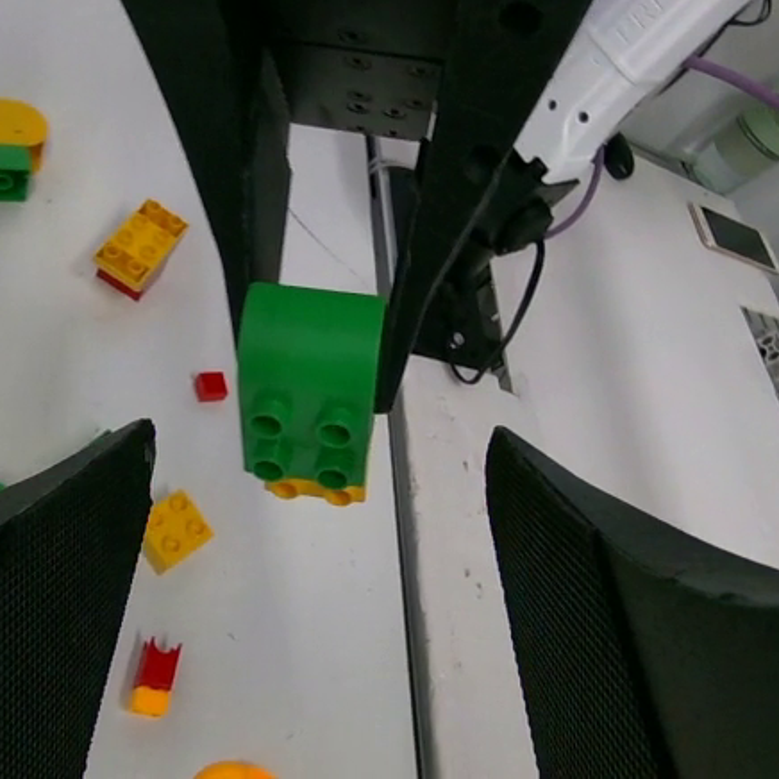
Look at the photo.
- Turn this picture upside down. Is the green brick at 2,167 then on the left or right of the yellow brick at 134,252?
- right
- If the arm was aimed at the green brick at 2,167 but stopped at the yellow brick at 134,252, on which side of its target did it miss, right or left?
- right
